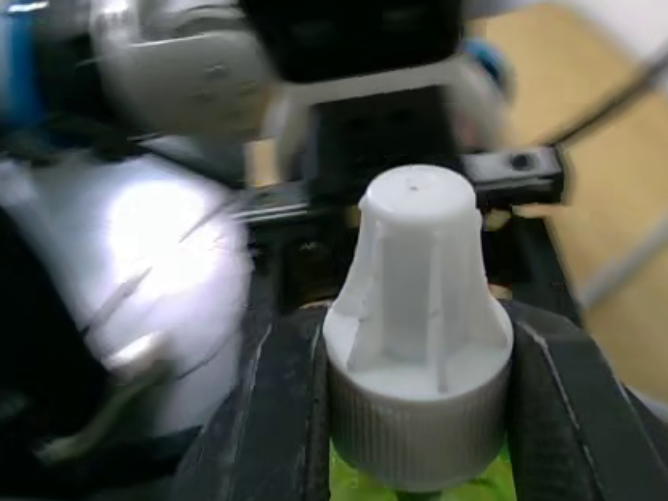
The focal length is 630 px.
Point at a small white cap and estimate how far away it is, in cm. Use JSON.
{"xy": [416, 333], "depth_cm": 7.9}
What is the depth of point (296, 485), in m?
0.060
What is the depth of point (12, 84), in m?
0.220
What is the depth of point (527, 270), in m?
0.135
